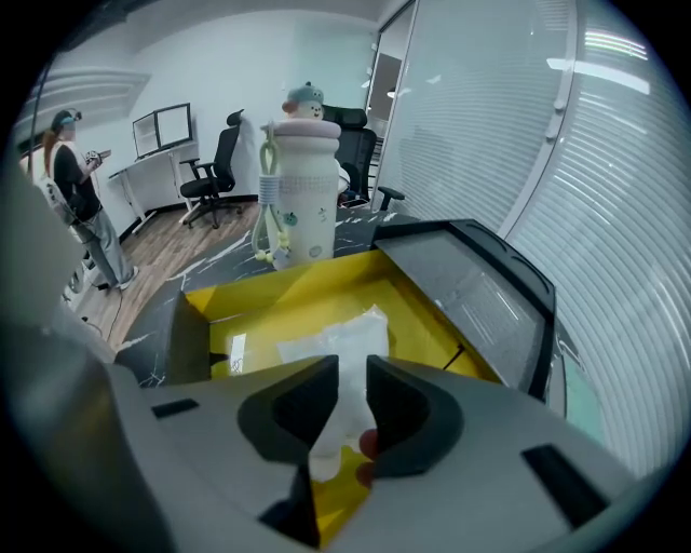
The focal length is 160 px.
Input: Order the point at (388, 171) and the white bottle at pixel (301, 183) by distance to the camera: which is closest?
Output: the white bottle at pixel (301, 183)
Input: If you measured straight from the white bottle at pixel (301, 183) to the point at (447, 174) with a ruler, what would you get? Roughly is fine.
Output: ~75cm
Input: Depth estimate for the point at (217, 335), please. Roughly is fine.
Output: ~12cm
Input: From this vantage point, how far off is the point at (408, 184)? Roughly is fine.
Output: ~85cm
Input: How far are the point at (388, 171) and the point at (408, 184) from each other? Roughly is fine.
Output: ~31cm
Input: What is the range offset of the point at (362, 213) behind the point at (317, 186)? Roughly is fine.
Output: ~25cm
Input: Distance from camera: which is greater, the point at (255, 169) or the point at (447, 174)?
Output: the point at (255, 169)
